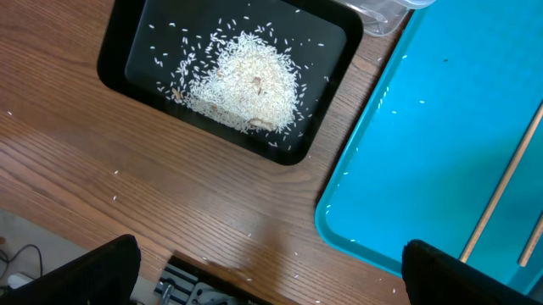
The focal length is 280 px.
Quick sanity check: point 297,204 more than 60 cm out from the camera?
no

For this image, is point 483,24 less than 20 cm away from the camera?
no

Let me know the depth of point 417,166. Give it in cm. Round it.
approximately 35 cm

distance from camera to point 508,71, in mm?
approximately 321 mm

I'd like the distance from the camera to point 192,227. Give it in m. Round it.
approximately 0.39 m

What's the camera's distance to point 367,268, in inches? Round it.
approximately 15 in

